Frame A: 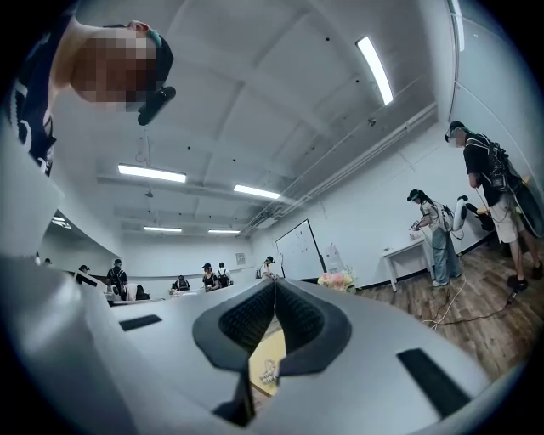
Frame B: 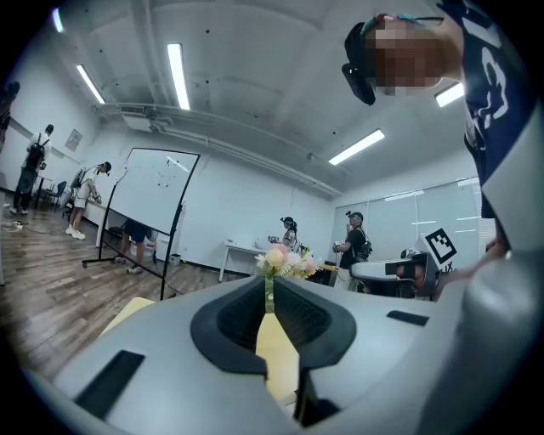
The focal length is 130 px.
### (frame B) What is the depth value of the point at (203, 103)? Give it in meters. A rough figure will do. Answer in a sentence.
Along the camera's viewing axis, the point at (203, 103) is 2.4 m out.

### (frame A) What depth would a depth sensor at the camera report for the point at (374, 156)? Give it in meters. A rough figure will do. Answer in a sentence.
The distance from the camera to the point at (374, 156) comes out to 2.7 m.

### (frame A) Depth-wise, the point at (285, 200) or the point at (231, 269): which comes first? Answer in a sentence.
Of the point at (285, 200) and the point at (231, 269), the one in front from the camera's view is the point at (285, 200).

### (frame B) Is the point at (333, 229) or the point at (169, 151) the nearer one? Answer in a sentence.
Between the point at (169, 151) and the point at (333, 229), the nearer to the camera turns out to be the point at (169, 151).

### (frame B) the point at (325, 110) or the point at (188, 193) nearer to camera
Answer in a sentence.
Of the point at (188, 193) and the point at (325, 110), the one nearer the lens is the point at (325, 110).

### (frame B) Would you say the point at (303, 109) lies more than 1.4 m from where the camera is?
Yes.

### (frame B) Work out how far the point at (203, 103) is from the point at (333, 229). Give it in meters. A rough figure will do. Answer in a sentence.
Taking depth into account, the point at (203, 103) and the point at (333, 229) are 5.1 m apart.

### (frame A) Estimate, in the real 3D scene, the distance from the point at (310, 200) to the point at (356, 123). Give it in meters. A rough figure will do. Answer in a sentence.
The point at (310, 200) and the point at (356, 123) are 2.7 m apart.

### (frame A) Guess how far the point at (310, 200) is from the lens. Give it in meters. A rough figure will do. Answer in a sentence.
The z-distance from the camera to the point at (310, 200) is 4.2 m.

